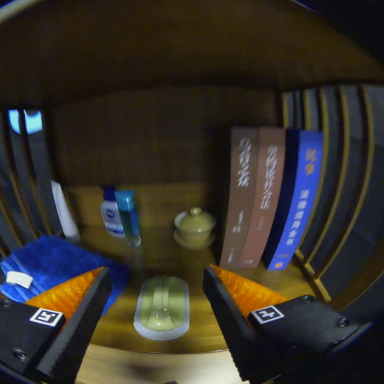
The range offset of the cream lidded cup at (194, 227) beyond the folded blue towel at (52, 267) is 6 in.
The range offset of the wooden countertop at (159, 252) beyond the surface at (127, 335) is 7 in.
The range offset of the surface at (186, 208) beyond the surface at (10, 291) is 11 in.
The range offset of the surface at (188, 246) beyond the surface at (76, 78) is 7 in.
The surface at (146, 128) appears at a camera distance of 14 in.
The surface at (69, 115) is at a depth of 13 in.
